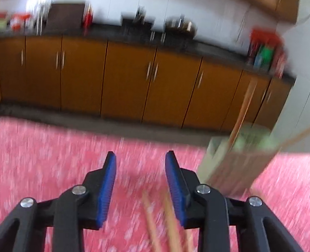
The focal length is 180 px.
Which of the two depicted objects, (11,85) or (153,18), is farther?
(153,18)

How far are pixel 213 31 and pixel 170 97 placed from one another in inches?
38.64

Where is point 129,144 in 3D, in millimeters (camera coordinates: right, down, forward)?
(-62, 44, 426)

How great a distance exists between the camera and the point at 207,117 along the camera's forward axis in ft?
5.384

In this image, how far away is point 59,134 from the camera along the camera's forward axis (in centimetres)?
38.6

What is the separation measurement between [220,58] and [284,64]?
33.04 inches

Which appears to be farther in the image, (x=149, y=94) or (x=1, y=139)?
(x=149, y=94)

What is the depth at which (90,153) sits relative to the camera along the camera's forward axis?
36.8 cm

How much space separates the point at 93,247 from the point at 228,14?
2.205 m

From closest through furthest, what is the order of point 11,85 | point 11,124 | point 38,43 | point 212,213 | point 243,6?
point 212,213, point 11,124, point 38,43, point 11,85, point 243,6

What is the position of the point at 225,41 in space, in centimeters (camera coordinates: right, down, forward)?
(84.1, -95.0, 177.0)

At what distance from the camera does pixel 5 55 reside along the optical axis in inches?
43.29

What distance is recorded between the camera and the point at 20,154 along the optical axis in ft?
0.972

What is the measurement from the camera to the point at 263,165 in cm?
28.4

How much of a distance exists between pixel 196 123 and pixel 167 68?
62.0 cm

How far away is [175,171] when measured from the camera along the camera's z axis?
0.319ft

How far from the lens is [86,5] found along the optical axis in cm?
143.6
